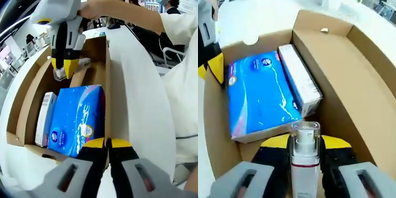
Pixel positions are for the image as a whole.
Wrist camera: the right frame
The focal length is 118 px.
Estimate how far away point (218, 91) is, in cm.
15.8
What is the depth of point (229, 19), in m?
0.412
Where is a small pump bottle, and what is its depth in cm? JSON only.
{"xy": [305, 162], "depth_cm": 9.2}
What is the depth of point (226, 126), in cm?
14.4
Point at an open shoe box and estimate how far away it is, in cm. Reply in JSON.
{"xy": [381, 98], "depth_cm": 15.8}
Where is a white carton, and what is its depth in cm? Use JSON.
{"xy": [300, 80], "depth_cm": 16.4}
